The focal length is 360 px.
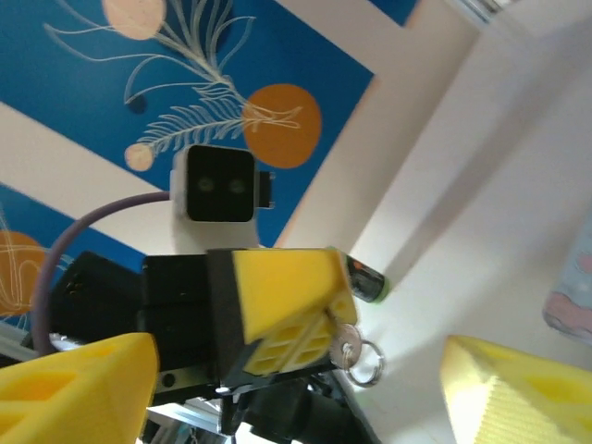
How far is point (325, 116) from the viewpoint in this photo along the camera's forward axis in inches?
28.78

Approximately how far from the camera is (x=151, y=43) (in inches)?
25.53

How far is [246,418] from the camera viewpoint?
403 mm

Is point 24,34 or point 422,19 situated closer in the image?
point 24,34

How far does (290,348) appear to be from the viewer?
0.14 m

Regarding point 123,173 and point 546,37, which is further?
point 123,173

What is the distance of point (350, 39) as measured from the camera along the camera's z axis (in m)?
0.72

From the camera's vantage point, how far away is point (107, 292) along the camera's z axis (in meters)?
0.22

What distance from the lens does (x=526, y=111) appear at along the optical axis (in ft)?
1.58

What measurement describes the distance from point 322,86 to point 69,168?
50.0cm

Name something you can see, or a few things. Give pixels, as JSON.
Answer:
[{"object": "key", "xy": [344, 350]}]

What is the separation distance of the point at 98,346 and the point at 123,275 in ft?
0.55

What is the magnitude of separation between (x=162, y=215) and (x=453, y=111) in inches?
22.80

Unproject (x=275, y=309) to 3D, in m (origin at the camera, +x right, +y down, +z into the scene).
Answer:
(-0.007, 0.030, 0.125)

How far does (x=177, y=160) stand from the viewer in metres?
0.20

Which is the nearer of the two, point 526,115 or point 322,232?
point 526,115

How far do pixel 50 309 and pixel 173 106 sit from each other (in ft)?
1.77

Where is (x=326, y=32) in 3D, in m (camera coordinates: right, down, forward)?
(0.064, -0.370, 0.707)
